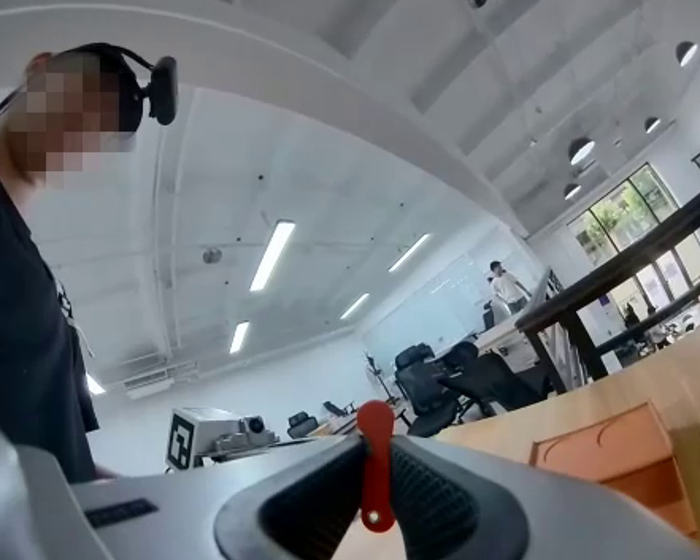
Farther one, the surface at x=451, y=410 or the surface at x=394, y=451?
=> surface at x=451, y=410
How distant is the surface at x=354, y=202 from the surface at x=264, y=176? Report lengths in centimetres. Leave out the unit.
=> 168
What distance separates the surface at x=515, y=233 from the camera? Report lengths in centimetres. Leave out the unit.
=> 499
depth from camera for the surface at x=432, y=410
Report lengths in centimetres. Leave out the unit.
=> 222
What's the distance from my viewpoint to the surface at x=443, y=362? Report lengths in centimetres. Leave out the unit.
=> 125
